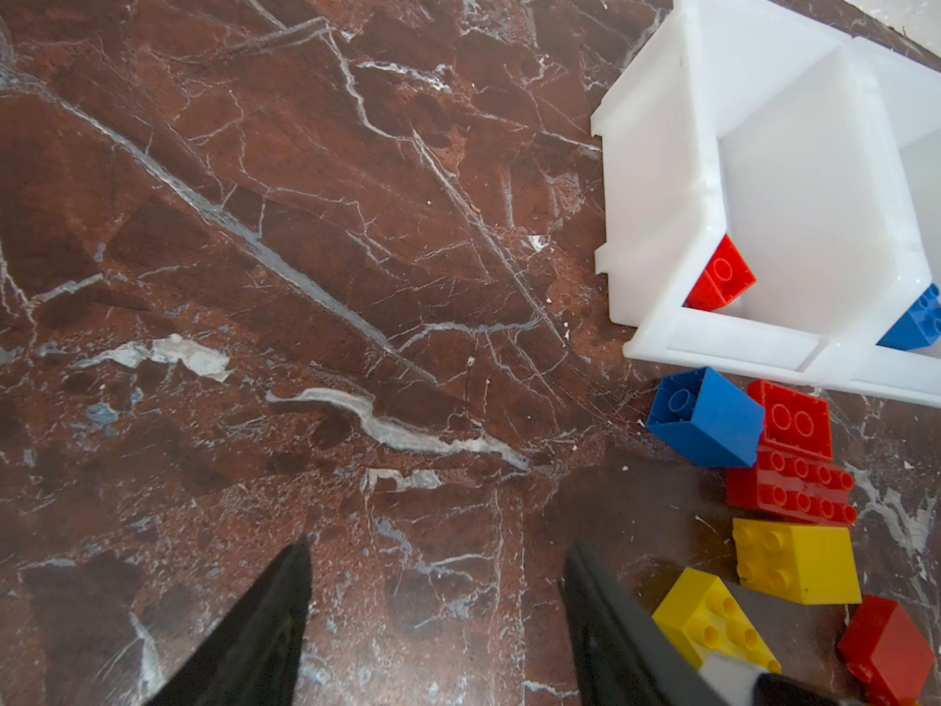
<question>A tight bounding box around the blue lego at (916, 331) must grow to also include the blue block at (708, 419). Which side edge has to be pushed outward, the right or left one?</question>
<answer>Left</answer>
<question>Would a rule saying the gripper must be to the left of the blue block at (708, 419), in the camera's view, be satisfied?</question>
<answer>Yes</answer>
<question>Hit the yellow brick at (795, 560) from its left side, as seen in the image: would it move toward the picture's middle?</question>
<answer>No</answer>
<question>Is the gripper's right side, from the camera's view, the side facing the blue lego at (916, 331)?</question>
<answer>Yes</answer>
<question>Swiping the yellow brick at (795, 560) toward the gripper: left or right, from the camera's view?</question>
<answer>Left</answer>
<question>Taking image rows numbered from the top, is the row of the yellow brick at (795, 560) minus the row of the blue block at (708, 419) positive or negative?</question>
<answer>Positive</answer>
